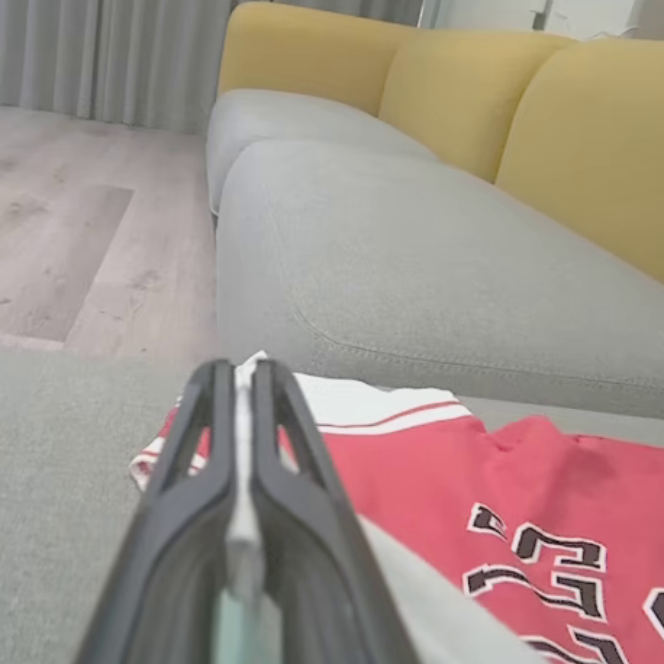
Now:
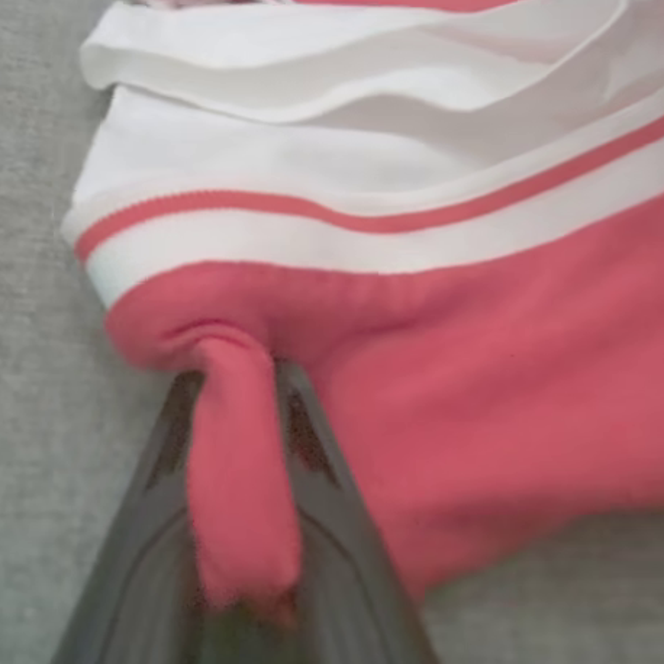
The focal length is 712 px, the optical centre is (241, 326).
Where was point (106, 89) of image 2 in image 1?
[106, 554]
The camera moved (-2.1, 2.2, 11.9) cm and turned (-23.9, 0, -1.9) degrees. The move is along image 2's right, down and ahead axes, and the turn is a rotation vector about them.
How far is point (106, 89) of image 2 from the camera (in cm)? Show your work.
Match in image 1: (106, 554)
Lens distortion: small
Corrected for the turn = (106, 554) rotated by (23.9, 0, 1.9) degrees = (109, 245)
Shift in y = 245 − 89 = 156 px
Pixels from centre = 245 − 326 = -81 px
Depth = (focal length × move down − pixels from centre × move ahead) ÷ shift = (712 × 2.2 − (-81) × 11.9) ÷ 156 = (1566.4 − (-963.9)) ÷ 156 = 2530.3 ÷ 156 = 16.2 cm
